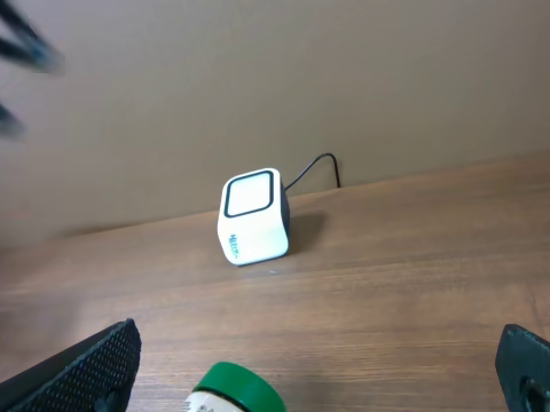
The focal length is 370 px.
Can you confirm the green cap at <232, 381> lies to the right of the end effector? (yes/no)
no
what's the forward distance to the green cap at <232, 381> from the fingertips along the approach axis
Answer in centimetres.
10.1
